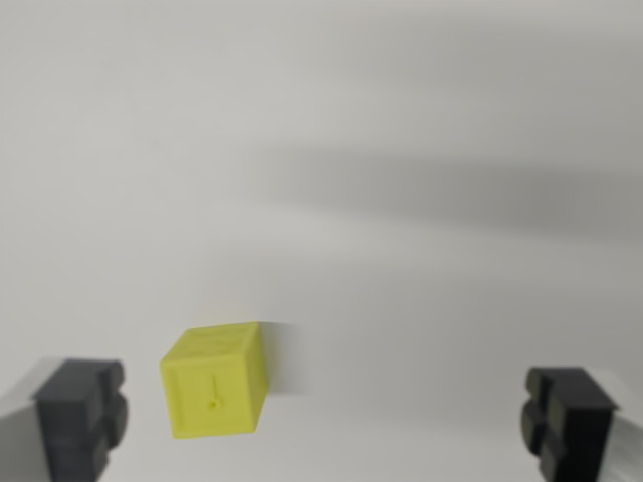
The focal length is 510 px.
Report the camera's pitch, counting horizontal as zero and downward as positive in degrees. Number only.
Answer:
78
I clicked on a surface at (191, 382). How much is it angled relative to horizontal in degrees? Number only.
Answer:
2
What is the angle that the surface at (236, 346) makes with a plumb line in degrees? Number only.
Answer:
3
